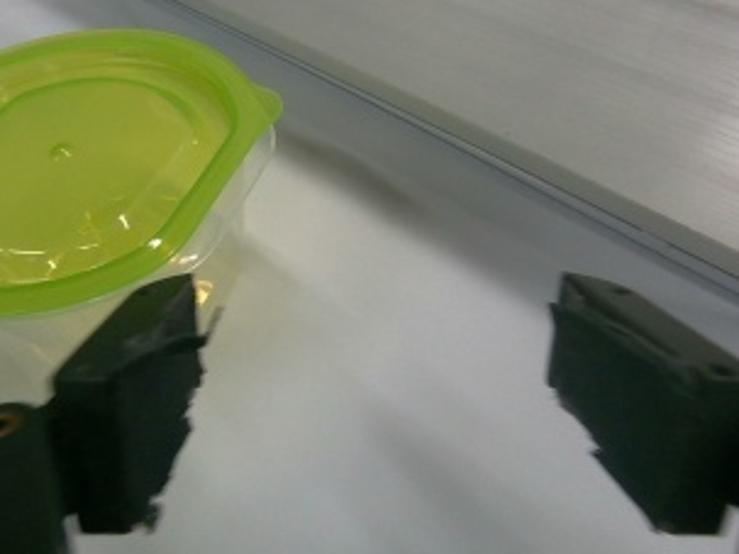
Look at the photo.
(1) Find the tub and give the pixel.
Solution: (59, 169)
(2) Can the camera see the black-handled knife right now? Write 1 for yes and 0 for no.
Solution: 0
